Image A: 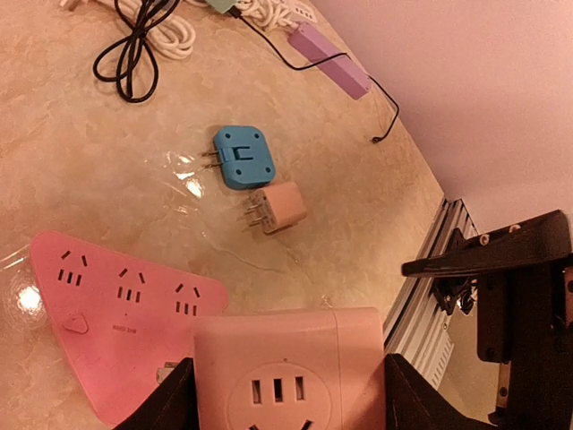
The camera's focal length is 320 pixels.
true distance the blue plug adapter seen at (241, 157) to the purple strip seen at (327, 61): 10.6 inches
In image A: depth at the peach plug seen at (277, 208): 11.6 inches
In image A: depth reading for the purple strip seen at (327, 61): 18.2 inches
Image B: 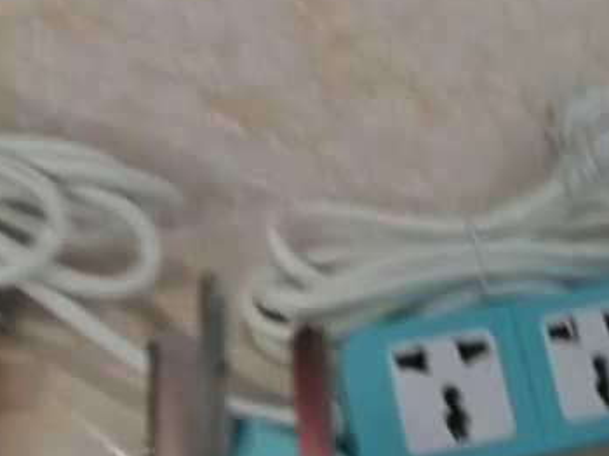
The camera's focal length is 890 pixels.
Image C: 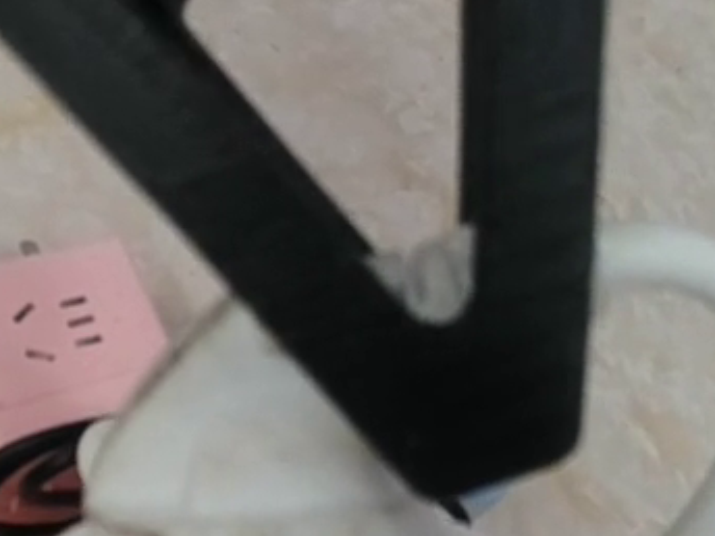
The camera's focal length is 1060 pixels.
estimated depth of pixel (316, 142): 17.0 inches
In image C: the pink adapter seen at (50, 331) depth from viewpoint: 11.0 inches
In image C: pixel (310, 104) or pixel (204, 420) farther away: pixel (310, 104)
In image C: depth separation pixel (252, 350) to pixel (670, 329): 14.0 inches
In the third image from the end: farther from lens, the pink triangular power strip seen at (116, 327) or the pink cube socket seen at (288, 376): the pink triangular power strip
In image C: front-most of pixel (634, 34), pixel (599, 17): pixel (599, 17)
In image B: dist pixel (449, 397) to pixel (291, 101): 5.8 inches
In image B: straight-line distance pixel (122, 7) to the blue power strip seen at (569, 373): 9.4 inches
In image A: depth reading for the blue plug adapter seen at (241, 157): 12.0 inches
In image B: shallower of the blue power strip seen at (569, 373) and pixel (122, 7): the blue power strip seen at (569, 373)
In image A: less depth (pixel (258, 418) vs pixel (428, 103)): pixel (258, 418)
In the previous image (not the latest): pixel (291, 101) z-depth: 14.1 inches
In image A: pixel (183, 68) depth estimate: 12.4 inches
